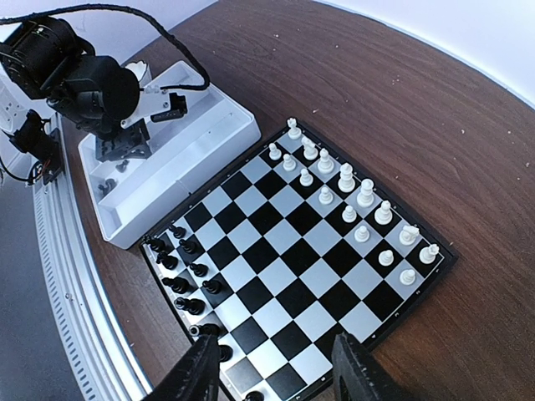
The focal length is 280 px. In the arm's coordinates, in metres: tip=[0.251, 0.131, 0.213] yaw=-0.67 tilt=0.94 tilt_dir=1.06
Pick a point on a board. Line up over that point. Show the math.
Board: pixel (302, 283)
Where the gripper would land: (316, 344)
Gap right in the image ≈ -0.012 m
Gap up in the image ≈ 0.065 m
Image right, in the arm's axes = (cos(yaw), sin(yaw)) = (cos(-0.67), sin(-0.67)) = (0.784, -0.621)
Image up, in the arm's axes = (-sin(yaw), cos(yaw)) = (0.621, 0.784)
Move = gap right × image right + gap up × image up = -0.012 × (0.784, -0.621) + 0.065 × (0.621, 0.784) = (0.031, 0.058) m
New position = tip + move = (0.251, 0.131) + (0.031, 0.058) = (0.282, 0.189) m
Distance to move = √(0.031² + 0.058²) = 0.066 m
Lined up before moving (within 0.02 m)? 0.066 ≥ 0.02, so no
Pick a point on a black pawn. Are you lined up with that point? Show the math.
Black pawn: pixel (212, 286)
Where the gripper would land: (316, 344)
Gap right in the image ≈ -0.111 m
Gap up in the image ≈ 0.065 m
Image right, in the arm's axes = (cos(yaw), sin(yaw)) = (cos(-0.67), sin(-0.67)) = (0.784, -0.621)
Image up, in the arm's axes = (-sin(yaw), cos(yaw)) = (0.621, 0.784)
Move = gap right × image right + gap up × image up = -0.111 × (0.784, -0.621) + 0.065 × (0.621, 0.784) = (-0.047, 0.120) m
New position = tip + move = (0.251, 0.131) + (-0.047, 0.120) = (0.204, 0.251) m
Distance to move = √((-0.047)² + 0.120²) = 0.129 m
Lined up (within 0.02 m)? 0.129 ≥ 0.02, so no
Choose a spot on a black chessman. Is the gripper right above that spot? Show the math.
Black chessman: pixel (194, 307)
Where the gripper would land: (316, 344)
Gap right in the image ≈ -0.131 m
Gap up in the image ≈ 0.041 m
Image right, in the arm's axes = (cos(yaw), sin(yaw)) = (cos(-0.67), sin(-0.67)) = (0.784, -0.621)
Image up, in the arm's axes = (-sin(yaw), cos(yaw)) = (0.621, 0.784)
Move = gap right × image right + gap up × image up = -0.131 × (0.784, -0.621) + 0.041 × (0.621, 0.784) = (-0.077, 0.113) m
New position = tip + move = (0.251, 0.131) + (-0.077, 0.113) = (0.174, 0.244) m
Distance to move = √((-0.077)² + 0.113²) = 0.137 m
Lined up (within 0.02 m)? 0.137 ≥ 0.02, so no
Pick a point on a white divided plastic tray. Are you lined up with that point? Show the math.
White divided plastic tray: pixel (192, 146)
Where the gripper would land: (316, 344)
Gap right in the image ≈ -0.172 m
Gap up in the image ≈ 0.286 m
Image right, in the arm's axes = (cos(yaw), sin(yaw)) = (cos(-0.67), sin(-0.67)) = (0.784, -0.621)
Image up, in the arm's axes = (-sin(yaw), cos(yaw)) = (0.621, 0.784)
Move = gap right × image right + gap up × image up = -0.172 × (0.784, -0.621) + 0.286 × (0.621, 0.784) = (0.043, 0.331) m
New position = tip + move = (0.251, 0.131) + (0.043, 0.331) = (0.294, 0.462) m
Distance to move = √(0.043² + 0.331²) = 0.334 m
Lined up (within 0.02 m)? 0.334 ≥ 0.02, so no
